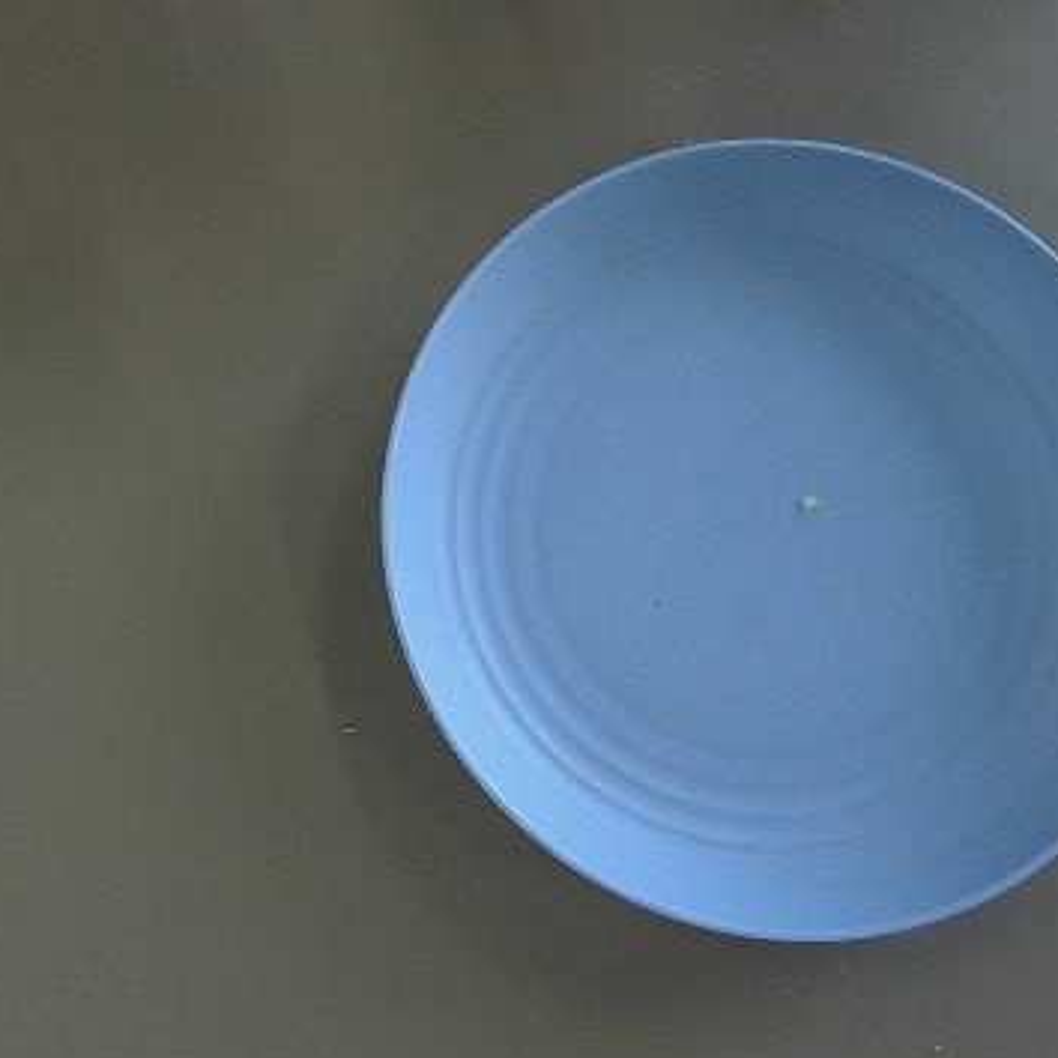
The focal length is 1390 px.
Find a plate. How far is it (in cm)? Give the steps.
Location: (790, 515)
Endpoints: (787, 141), (787, 939)
Apparent span = 939 - 141 = 798 px
Real span: about 22.6 cm
Distance = focal length * real span / apparent span = 1390 * 22.6 / 798 = 39.4 cm
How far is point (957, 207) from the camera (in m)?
0.411
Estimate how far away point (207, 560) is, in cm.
41.7
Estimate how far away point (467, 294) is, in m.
0.406
